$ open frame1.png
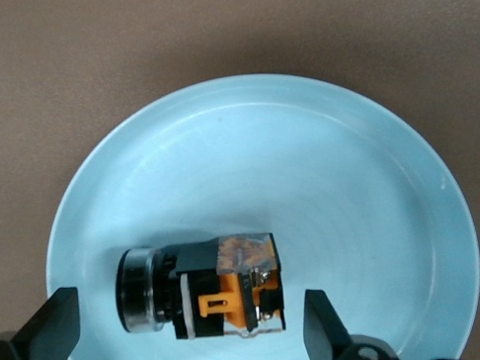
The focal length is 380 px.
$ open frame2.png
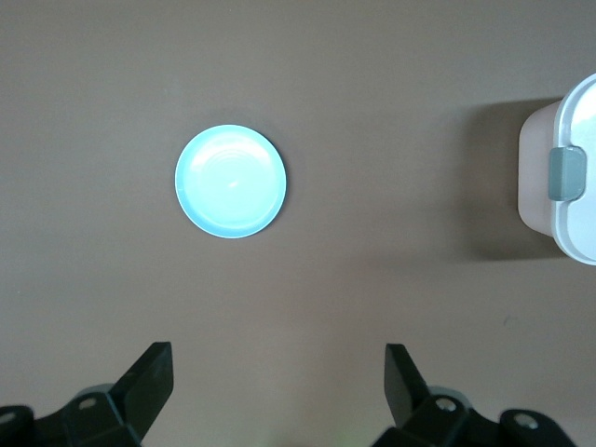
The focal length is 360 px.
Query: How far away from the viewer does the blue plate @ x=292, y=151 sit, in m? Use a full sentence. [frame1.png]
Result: The distance between the camera and the blue plate @ x=292, y=151 comes out to 0.165 metres.
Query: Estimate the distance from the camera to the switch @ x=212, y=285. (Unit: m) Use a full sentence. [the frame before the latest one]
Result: Relative to the camera, the switch @ x=212, y=285 sits at a depth of 0.148 metres.
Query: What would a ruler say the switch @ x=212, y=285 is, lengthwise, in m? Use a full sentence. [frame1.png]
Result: The longest side of the switch @ x=212, y=285 is approximately 0.065 metres.
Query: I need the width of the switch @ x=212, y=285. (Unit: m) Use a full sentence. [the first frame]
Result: The physical width of the switch @ x=212, y=285 comes out to 0.039 metres.
